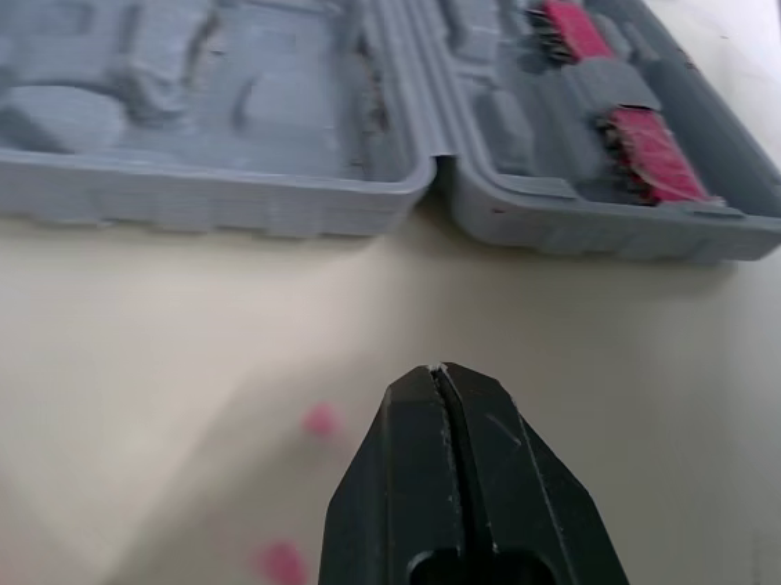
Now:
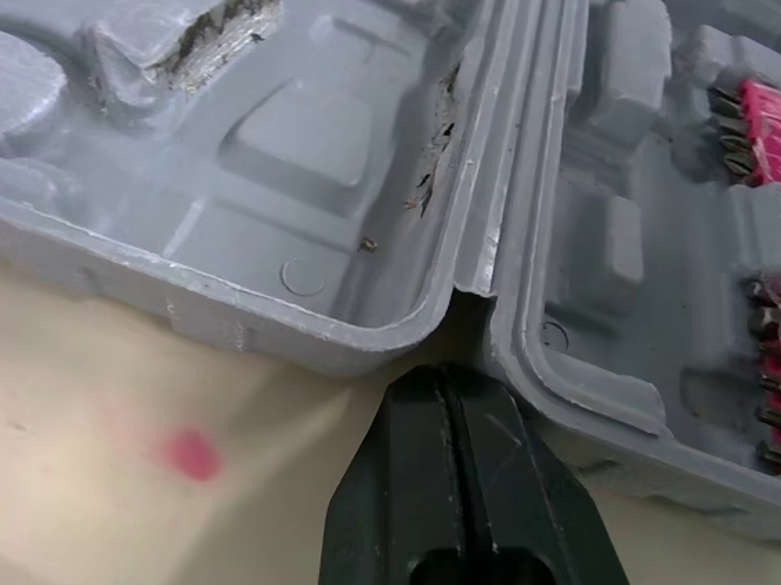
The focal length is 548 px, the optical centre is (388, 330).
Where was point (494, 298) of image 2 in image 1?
moved
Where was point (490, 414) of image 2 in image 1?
on the gripper
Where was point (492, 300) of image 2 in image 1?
moved
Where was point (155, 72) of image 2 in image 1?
moved
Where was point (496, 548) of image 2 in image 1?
on the gripper
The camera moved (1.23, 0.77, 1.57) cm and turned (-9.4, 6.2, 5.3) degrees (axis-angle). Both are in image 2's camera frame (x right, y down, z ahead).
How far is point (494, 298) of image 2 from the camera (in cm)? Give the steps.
Match in image 1: it moved, so can't triangulate
Estimated depth ~ 8.3 cm
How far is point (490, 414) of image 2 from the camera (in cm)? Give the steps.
Match in image 1: it moves with the camera, so can't triangulate
Estimated depth ~ 7.3 cm
